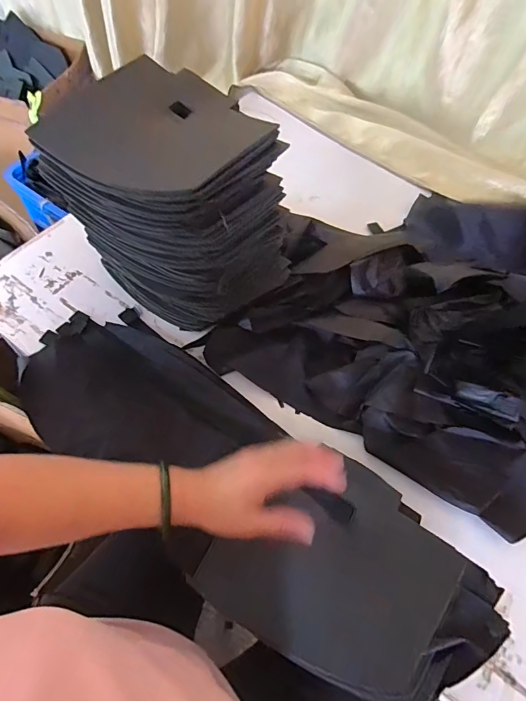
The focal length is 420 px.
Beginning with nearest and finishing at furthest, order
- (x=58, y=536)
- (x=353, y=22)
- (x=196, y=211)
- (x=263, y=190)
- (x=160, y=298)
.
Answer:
(x=58, y=536) → (x=196, y=211) → (x=263, y=190) → (x=160, y=298) → (x=353, y=22)

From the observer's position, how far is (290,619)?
16.88 inches

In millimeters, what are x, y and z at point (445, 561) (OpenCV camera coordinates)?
(179, 207, 420)

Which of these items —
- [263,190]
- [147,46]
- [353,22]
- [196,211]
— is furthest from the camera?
[147,46]

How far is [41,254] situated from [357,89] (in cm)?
74.7

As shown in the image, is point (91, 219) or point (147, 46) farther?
point (147, 46)

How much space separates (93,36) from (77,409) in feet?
3.813

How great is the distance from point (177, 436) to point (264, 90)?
0.818 m

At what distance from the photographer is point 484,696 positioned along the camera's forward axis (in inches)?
17.00

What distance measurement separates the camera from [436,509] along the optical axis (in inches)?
19.92

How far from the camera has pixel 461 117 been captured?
2.727ft

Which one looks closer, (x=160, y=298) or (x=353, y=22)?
(x=160, y=298)

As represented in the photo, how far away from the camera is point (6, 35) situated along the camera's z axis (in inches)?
51.16

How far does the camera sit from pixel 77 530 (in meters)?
0.366

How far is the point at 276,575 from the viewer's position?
44.8 cm

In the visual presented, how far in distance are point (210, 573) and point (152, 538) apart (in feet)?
0.476

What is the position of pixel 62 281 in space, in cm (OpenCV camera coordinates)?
(-31.4, -10.9, 64.0)

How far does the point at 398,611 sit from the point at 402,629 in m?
0.014

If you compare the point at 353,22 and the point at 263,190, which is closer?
the point at 263,190

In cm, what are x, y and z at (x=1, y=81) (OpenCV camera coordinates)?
(-89.6, -92.3, 137.2)

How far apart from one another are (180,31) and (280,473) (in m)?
1.097

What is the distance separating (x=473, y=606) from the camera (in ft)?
1.341

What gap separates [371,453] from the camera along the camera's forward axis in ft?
1.751
